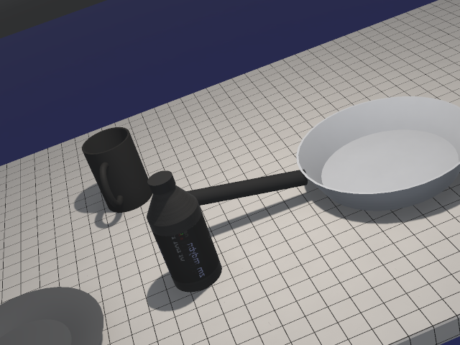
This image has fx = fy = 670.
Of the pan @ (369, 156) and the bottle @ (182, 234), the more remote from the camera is the pan.
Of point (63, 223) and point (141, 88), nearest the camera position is point (63, 223).
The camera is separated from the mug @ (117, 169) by 0.985 m.
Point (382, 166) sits 0.932 m from the camera.
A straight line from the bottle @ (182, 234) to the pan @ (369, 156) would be 0.326 m long.
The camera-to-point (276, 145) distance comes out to 1.066 m.
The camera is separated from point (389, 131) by 1.003 m.
